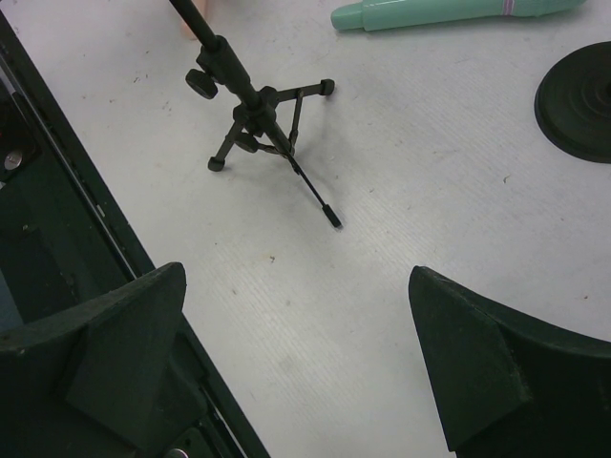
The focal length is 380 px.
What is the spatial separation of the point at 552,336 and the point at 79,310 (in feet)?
0.365

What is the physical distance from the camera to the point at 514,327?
85mm

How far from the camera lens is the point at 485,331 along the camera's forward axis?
90 millimetres

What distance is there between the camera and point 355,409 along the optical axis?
1.022 feet

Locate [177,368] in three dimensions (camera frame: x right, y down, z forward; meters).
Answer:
(-0.124, 0.139, 0.367)

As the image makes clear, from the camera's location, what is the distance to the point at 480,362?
0.093 meters

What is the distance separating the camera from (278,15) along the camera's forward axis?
450 millimetres

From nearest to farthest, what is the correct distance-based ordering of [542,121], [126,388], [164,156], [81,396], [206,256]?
[81,396] → [126,388] → [542,121] → [206,256] → [164,156]

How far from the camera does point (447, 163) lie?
0.345m

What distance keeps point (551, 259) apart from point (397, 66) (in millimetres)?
234

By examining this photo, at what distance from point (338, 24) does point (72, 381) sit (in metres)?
0.420

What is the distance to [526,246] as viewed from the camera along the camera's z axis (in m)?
0.308

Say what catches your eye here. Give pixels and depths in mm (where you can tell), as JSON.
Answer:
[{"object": "tripod stand", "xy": [263, 118], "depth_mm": 304}, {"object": "mint-green microphone", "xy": [430, 12]}]

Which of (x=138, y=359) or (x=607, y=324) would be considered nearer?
(x=138, y=359)

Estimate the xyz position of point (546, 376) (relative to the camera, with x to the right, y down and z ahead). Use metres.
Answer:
(0.045, 0.027, 0.068)

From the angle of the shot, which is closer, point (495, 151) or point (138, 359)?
point (138, 359)

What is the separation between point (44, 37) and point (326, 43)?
0.459 m

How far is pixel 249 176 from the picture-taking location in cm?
40.1
